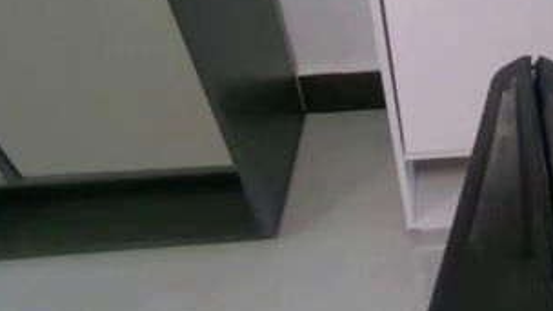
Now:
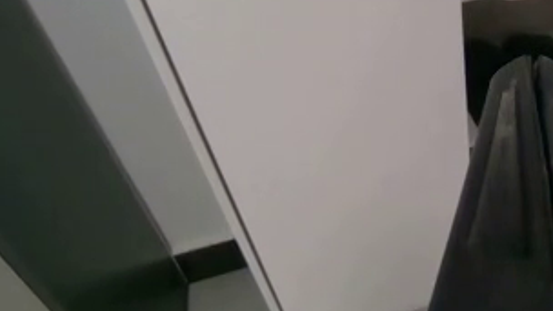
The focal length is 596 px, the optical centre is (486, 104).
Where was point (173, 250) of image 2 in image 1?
[299, 70]
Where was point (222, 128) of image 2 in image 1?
out of view
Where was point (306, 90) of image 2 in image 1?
out of view
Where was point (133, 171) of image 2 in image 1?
out of view
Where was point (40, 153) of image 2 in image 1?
out of view
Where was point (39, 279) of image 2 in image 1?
out of view
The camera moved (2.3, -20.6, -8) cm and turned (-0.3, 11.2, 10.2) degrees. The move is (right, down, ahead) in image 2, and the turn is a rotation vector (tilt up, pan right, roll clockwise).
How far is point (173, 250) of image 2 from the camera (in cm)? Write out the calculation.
Same point in image 1: (299, 70)
Lens distortion: small
With the camera's turn undone = (299, 70) rotated by (0.3, -11.2, -10.2) degrees = (158, 111)
Shift in y = 111 - 250 = -139 px
Pixels from centre = 111 - 104 = 7 px
Depth = (focal length * move down - pixels from centre * move ahead) / shift = (596 * (-20.6) - 7 * (-8)) / (-139) = (-12277.6 - (-56)) / (-139) = -12221.6 / (-139) = 87.9 cm
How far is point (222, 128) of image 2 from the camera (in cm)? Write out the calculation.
Same point in image 1: out of view, so can't triangulate
Estimated depth: about 51.2 cm
